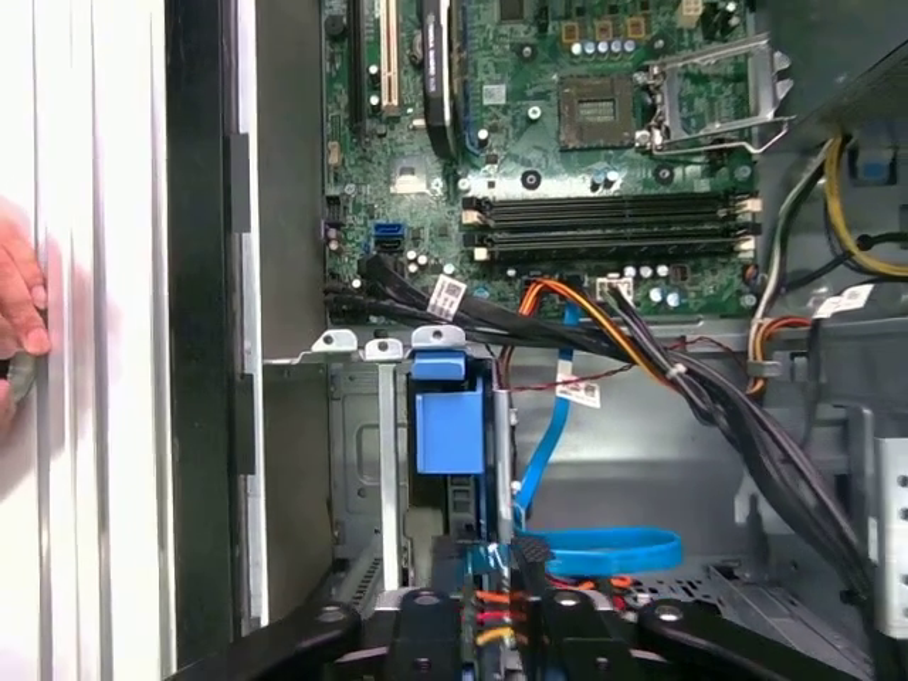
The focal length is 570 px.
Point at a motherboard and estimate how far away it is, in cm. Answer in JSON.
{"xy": [497, 159], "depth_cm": 32.3}
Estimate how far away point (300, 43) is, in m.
0.28
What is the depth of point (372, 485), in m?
0.34
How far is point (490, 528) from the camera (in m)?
0.19
